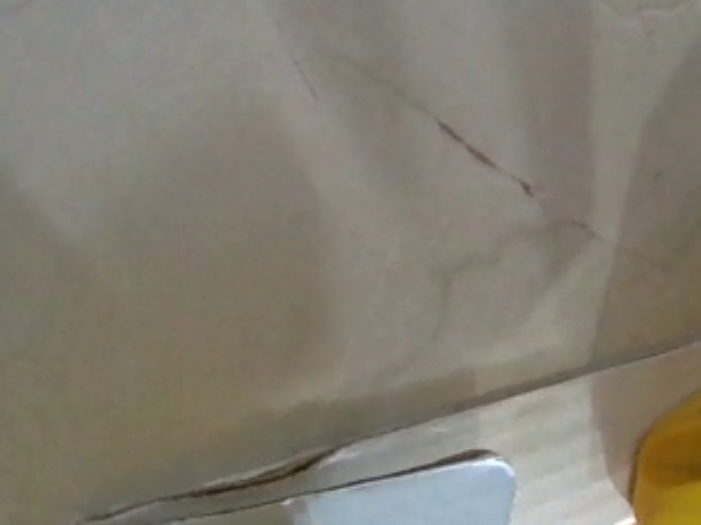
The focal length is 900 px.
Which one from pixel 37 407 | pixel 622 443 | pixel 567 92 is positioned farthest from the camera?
pixel 622 443

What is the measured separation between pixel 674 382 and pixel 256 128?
3.14 inches

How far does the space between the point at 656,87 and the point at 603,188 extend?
0.051 feet

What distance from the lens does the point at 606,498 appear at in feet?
0.42

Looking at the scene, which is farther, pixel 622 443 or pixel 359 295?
pixel 622 443

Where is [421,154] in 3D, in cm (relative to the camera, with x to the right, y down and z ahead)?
(0.8, -1.2, 9.7)

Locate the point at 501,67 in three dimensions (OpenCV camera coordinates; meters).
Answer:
(0.017, -0.022, 0.100)

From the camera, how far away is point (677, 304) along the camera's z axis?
0.13 metres

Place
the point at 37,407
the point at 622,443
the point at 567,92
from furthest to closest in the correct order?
the point at 622,443, the point at 567,92, the point at 37,407

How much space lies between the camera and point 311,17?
86mm

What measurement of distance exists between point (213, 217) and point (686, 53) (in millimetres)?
69

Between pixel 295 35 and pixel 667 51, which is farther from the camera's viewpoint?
pixel 667 51

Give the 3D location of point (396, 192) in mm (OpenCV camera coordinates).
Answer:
(5, -7, 96)

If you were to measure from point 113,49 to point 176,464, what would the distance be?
1.57 inches

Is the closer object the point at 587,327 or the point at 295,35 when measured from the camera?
the point at 295,35

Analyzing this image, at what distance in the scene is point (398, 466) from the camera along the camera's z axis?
4.19 inches

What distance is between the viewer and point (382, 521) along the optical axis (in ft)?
0.34

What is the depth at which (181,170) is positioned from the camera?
0.274 feet

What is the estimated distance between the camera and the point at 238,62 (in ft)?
0.27

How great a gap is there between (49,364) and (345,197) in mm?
32

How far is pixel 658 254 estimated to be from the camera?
0.12 m

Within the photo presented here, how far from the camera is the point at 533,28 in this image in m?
0.10

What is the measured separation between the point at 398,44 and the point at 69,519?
0.181ft
